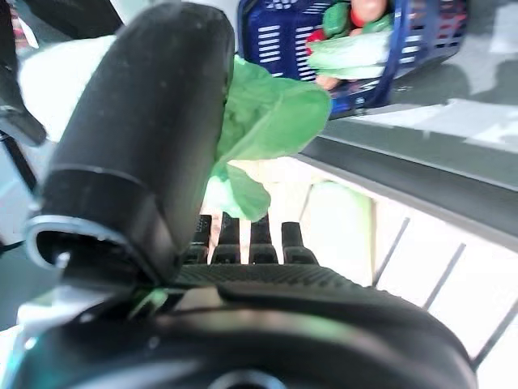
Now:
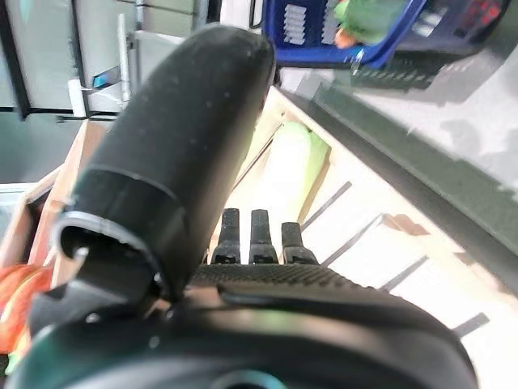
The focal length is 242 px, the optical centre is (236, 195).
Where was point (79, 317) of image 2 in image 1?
on the gripper
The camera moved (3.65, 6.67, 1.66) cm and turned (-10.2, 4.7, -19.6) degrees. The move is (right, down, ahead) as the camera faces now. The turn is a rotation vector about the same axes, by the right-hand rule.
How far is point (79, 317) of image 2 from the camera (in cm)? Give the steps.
Match in image 1: it moves with the camera, so can't triangulate
Depth by eye ≈ 5.0 cm
